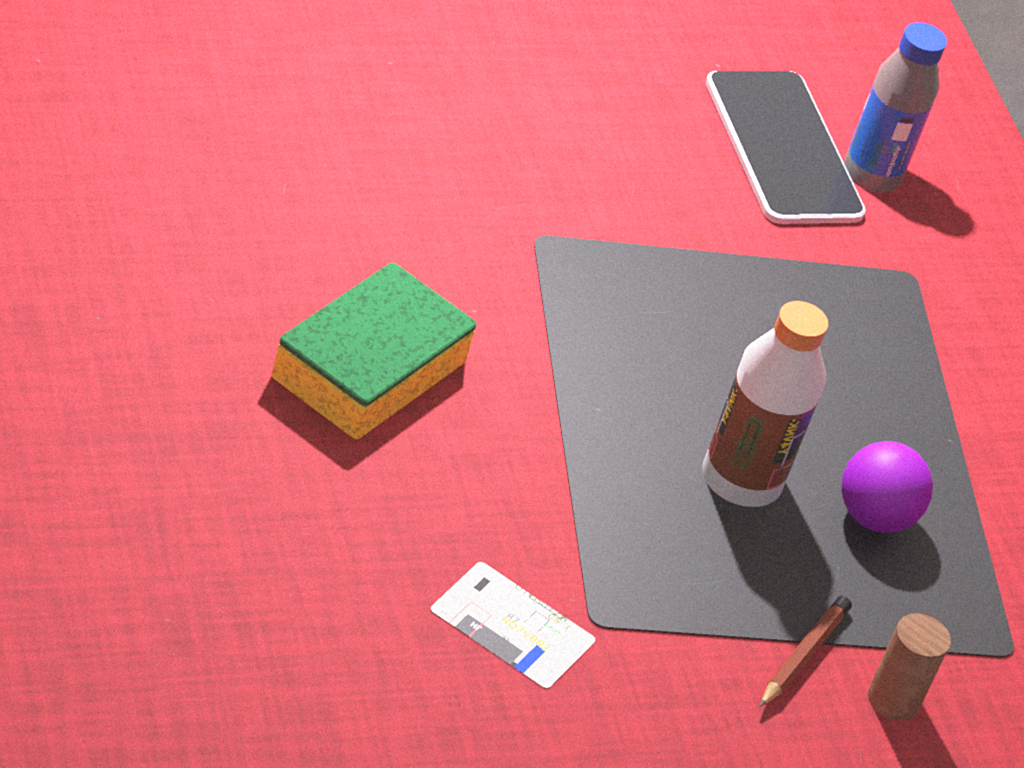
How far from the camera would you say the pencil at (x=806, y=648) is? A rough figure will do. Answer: Around 2.0 metres.
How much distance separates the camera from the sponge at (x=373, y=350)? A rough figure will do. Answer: Around 2.0 metres.
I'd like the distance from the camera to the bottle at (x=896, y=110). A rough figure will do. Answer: Around 2.2 metres.
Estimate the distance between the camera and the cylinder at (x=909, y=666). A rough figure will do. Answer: Around 1.9 metres.
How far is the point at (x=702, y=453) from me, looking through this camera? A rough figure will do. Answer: Around 2.1 metres.
